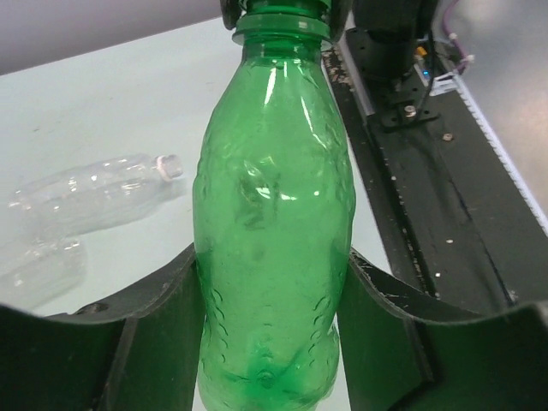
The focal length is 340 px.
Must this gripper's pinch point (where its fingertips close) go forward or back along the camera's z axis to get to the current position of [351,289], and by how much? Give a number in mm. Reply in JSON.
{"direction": "back", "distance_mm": 38}

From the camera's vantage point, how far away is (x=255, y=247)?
96mm

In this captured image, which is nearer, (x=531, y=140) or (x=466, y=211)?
(x=466, y=211)

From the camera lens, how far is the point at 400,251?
1.122ft

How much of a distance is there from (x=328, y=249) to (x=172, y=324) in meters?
0.049

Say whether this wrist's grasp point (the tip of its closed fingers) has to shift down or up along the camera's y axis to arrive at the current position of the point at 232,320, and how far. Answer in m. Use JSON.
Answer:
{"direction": "down", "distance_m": 0.019}

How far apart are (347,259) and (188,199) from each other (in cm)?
32.7

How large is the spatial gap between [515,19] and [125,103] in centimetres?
58.1

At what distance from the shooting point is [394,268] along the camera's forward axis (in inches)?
13.16

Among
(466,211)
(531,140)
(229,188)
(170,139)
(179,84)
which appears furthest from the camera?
(179,84)

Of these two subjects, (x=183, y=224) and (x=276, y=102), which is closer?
(x=276, y=102)

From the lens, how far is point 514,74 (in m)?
0.416

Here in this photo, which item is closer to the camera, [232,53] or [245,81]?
[245,81]

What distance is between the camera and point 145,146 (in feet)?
1.535

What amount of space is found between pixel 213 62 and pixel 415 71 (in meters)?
0.302

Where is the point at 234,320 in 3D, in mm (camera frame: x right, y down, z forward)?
(-14, 37, 109)

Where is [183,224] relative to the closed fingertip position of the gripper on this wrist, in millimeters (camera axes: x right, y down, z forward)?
(-109, 2, 247)

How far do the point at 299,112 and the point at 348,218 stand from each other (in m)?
0.036

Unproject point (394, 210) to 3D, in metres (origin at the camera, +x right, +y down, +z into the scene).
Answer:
(0.128, 0.002, 0.365)

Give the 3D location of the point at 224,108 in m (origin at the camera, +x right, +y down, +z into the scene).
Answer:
(-0.016, -0.031, 0.103)

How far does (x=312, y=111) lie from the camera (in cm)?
10.0

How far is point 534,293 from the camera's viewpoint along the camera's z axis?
0.296 m

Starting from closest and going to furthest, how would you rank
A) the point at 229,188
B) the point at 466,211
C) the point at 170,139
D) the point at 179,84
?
the point at 229,188 → the point at 466,211 → the point at 170,139 → the point at 179,84

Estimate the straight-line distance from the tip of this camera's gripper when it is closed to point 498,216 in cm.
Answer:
29.1

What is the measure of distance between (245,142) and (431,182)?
32.4 centimetres

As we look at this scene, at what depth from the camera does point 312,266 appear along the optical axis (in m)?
0.102

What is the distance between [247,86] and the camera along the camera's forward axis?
10.1 centimetres
